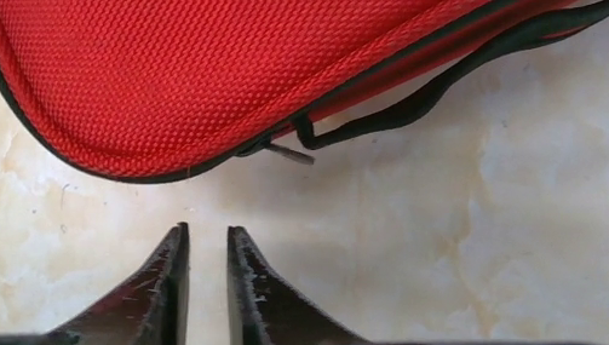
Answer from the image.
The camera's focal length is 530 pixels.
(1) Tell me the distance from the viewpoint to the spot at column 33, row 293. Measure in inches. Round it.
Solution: The spot at column 33, row 293 sits 8 in from the camera.
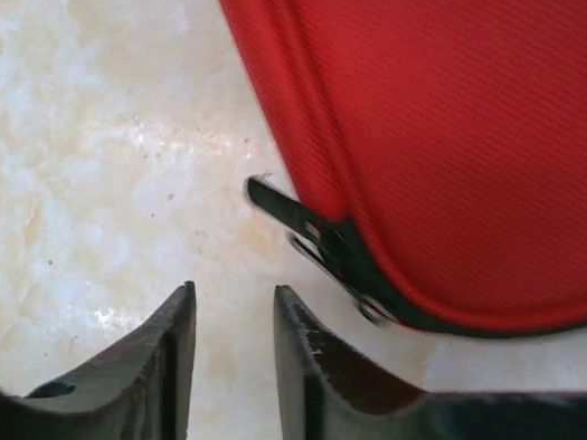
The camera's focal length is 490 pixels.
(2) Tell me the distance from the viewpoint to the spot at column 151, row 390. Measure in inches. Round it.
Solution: The spot at column 151, row 390 sits 3 in from the camera.
